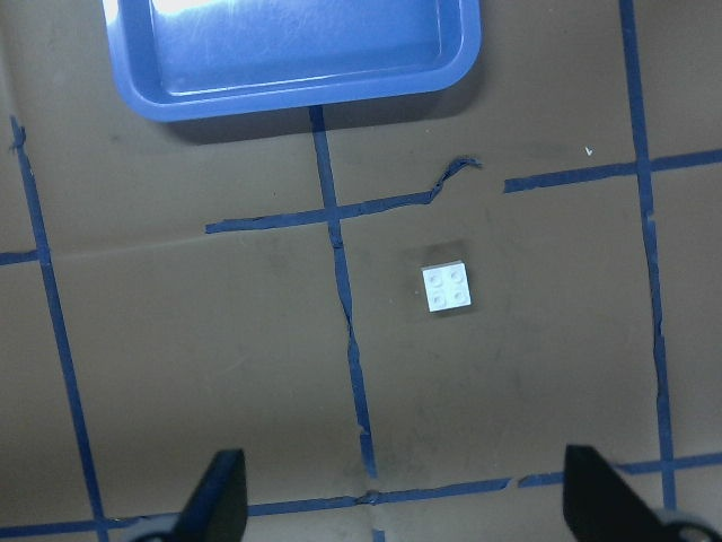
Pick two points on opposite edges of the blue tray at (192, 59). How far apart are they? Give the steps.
Actual span ≈ 25.9 cm
Opposite edges: (112, 60), (474, 60)
Span in the image = 474 - 112 = 362 px
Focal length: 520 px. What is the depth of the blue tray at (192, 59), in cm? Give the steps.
Distance from the camera = focal length × actual span / span in the image = 520 × 25.9 / 362 = 37.2 cm
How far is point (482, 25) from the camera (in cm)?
39.2
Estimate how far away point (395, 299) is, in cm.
41.9
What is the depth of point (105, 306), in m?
0.432
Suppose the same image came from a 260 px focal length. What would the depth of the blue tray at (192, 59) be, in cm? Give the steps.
Distance from the camera = focal length × actual span / span in the image = 260 × 25.9 / 362 = 18.6 cm
